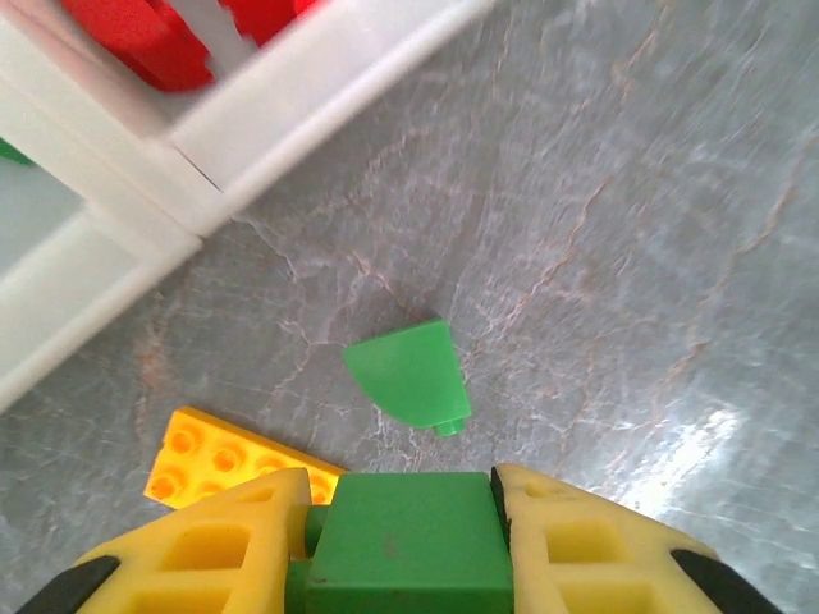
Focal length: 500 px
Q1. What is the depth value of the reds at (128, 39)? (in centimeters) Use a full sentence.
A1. From the lens, the reds at (128, 39) is about 14.6 centimeters away.

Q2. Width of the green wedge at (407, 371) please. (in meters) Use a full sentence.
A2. The estimated width of the green wedge at (407, 371) is 0.027 meters.

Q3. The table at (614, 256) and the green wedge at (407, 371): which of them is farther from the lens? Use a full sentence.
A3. Depth comparison of the table at (614, 256) and the green wedge at (407, 371): the farther is the table.

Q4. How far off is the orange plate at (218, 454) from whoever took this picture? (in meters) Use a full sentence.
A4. Along the camera's viewing axis, the orange plate at (218, 454) is 0.169 meters out.

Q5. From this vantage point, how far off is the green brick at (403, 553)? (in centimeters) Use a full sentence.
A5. The camera sees the green brick at (403, 553) at a depth of 6.5 centimeters.

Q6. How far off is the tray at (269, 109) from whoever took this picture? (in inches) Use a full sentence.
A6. The estimated depth of the tray at (269, 109) from the camera is 5.4 inches.

